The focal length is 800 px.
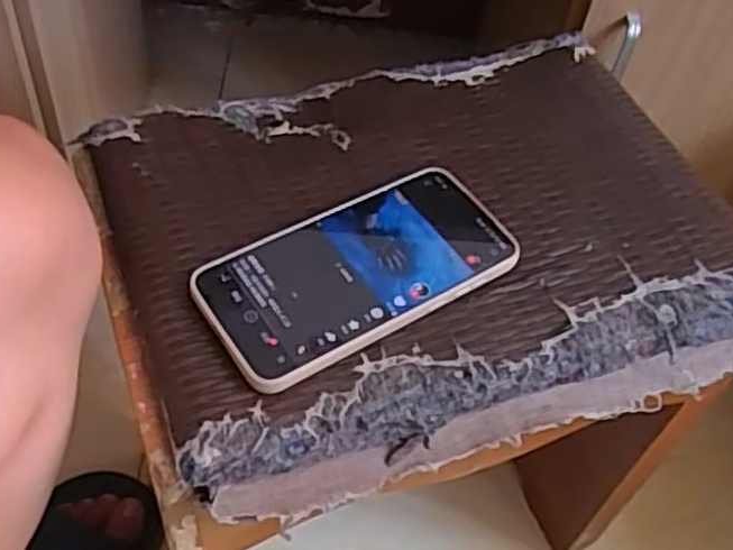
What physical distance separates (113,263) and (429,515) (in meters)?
0.472

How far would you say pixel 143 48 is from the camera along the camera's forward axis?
139.4 cm

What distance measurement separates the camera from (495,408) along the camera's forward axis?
1.374ft

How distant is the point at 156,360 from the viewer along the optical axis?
0.390 meters

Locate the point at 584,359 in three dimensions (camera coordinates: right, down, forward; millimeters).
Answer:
(114, 44, 420)

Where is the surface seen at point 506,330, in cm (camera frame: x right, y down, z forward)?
(7.2, 2.9, 41.5)

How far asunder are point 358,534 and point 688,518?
1.130 feet

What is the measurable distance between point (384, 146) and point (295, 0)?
0.947 meters

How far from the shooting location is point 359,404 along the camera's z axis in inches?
15.00

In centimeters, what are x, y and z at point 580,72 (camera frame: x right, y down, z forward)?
(15.1, -14.3, 56.8)

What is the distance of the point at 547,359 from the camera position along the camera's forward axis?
16.21 inches

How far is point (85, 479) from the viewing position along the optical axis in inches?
29.67

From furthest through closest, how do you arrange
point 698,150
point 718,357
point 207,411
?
point 698,150 > point 718,357 > point 207,411

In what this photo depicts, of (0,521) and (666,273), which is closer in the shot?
(0,521)

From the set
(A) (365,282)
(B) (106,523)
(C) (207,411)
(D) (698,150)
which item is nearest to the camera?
(C) (207,411)

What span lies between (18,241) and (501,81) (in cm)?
35.4

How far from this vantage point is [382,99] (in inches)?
21.00

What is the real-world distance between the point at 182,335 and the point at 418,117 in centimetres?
21.8

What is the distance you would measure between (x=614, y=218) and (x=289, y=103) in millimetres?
217

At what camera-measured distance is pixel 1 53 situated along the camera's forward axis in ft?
2.355

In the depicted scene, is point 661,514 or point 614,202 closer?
point 614,202

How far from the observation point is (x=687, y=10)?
0.680m

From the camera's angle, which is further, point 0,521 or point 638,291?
point 638,291
